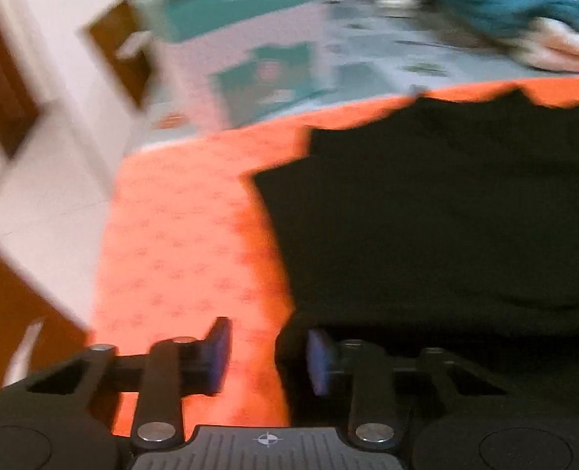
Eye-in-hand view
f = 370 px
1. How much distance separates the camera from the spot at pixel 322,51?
around 14.2 in
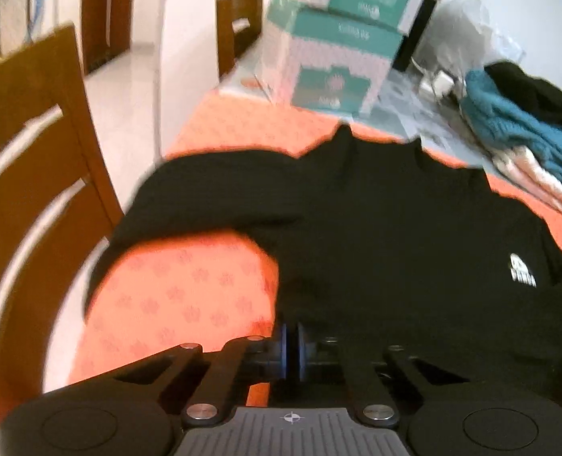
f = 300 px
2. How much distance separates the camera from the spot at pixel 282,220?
around 8.9 in
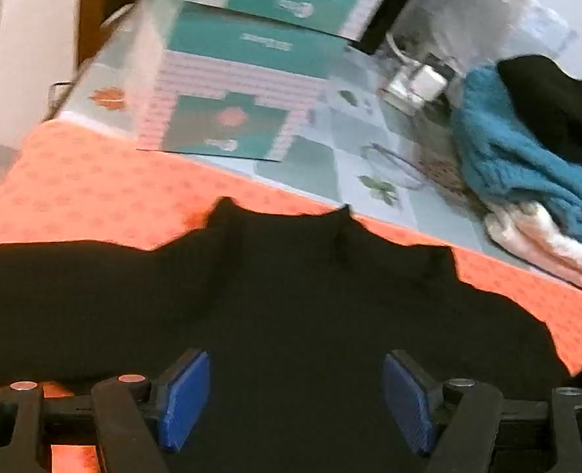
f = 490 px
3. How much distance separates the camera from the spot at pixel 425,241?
around 20.7 in
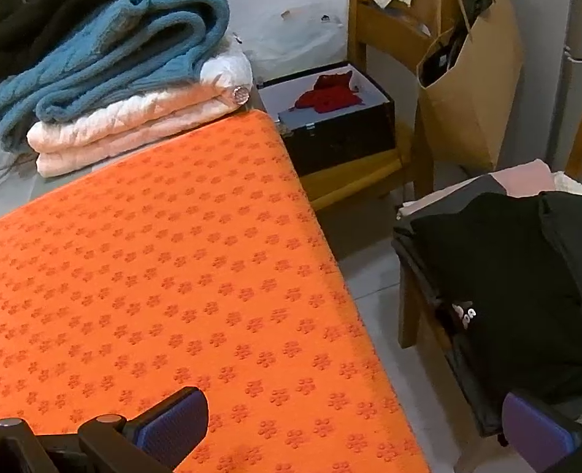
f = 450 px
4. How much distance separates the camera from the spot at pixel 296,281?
around 13.0 in
